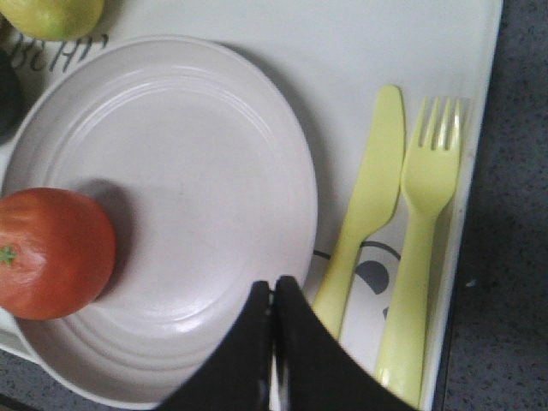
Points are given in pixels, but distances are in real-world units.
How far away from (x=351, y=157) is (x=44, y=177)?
198 mm

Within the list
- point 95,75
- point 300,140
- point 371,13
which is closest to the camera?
point 300,140

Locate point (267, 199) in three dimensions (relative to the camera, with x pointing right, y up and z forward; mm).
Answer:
(-2, -3, 237)

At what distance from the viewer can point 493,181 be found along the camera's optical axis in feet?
0.68

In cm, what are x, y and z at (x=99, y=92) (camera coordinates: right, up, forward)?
(-11.3, 6.7, 27.9)

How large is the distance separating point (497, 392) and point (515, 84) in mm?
148

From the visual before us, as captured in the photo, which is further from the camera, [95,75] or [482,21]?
[95,75]

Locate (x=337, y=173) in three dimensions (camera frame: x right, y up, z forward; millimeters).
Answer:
(36, 12, 227)

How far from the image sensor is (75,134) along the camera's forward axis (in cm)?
28.4

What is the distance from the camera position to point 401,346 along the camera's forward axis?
0.20 metres

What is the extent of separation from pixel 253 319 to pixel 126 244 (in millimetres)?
189

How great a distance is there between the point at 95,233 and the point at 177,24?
5.64 inches

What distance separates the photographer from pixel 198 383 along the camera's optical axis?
0.07m

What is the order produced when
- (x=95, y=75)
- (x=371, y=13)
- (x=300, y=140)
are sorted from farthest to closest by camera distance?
(x=95, y=75), (x=371, y=13), (x=300, y=140)

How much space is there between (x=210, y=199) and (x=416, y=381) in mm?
142

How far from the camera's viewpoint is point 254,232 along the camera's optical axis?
236mm

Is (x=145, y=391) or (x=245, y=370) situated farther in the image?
(x=145, y=391)

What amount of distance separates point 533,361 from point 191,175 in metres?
0.20

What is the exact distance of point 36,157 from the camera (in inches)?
10.59

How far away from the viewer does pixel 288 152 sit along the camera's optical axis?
0.770 feet

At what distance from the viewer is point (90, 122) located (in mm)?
283

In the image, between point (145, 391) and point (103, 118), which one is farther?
point (103, 118)

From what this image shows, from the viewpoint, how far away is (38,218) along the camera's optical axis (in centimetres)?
21.1
